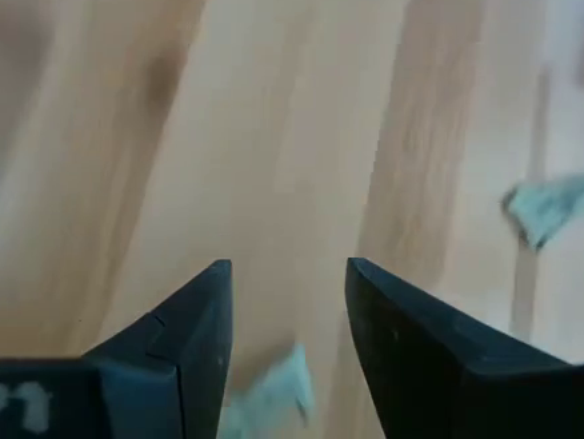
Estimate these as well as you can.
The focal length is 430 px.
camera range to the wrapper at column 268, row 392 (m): 0.156
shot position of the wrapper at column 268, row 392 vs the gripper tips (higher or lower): lower
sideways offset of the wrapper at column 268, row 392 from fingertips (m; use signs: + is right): -0.005
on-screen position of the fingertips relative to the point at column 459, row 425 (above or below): above
